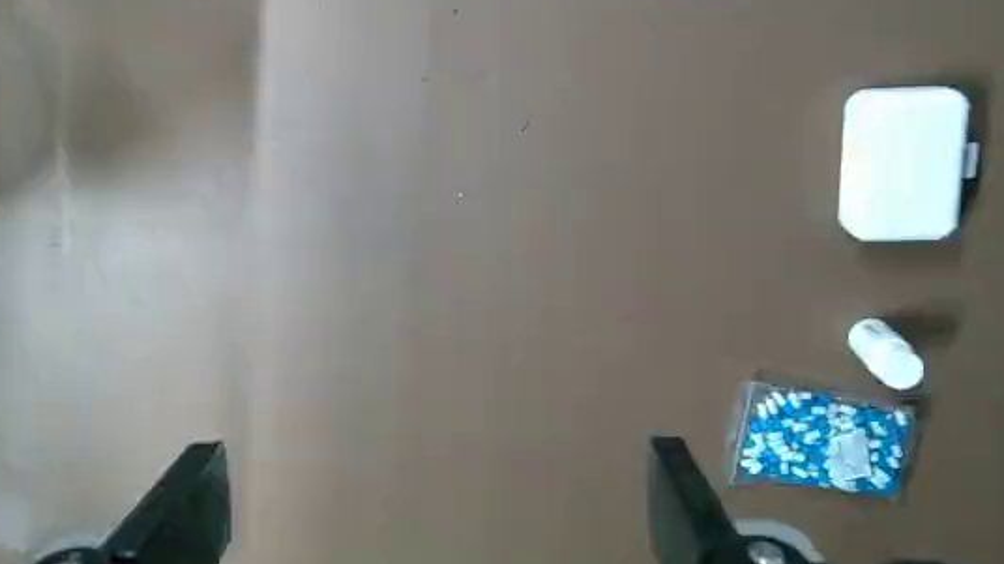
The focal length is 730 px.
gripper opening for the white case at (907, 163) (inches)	4.0
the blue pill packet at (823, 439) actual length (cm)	14.4
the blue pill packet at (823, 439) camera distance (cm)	58.6
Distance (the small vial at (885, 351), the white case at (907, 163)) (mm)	141
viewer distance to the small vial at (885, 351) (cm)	53.5
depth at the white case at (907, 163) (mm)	507
